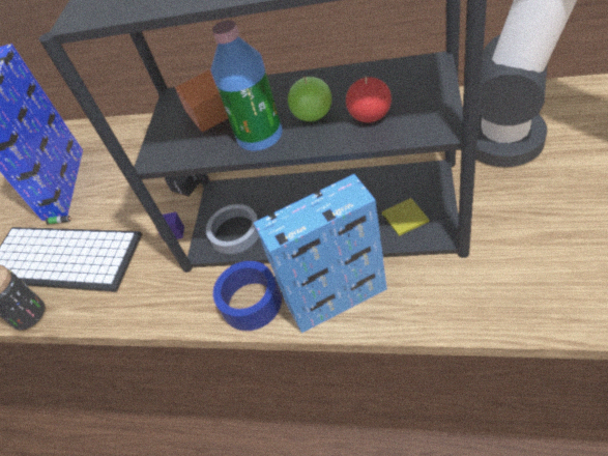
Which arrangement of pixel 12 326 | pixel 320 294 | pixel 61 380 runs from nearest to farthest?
pixel 320 294
pixel 12 326
pixel 61 380

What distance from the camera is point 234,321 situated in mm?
857

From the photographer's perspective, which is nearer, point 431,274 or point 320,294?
point 320,294

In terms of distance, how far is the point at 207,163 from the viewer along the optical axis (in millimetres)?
777

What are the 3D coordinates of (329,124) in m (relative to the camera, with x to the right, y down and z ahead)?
(0.036, -0.146, 0.778)

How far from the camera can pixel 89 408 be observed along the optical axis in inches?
61.58

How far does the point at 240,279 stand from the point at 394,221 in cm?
27.5

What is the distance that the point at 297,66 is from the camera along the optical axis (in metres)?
2.410

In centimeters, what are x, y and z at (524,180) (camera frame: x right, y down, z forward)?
(37.8, -8.1, 95.9)

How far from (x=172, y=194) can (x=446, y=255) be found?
54.9 cm

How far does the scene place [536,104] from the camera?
2.870ft

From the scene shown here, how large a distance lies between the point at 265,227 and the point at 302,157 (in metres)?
0.112

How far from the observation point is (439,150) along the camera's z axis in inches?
28.37

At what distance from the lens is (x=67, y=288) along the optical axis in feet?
3.266

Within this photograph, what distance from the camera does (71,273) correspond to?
3.276 ft

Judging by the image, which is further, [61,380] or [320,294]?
[61,380]

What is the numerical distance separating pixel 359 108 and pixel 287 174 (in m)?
0.350
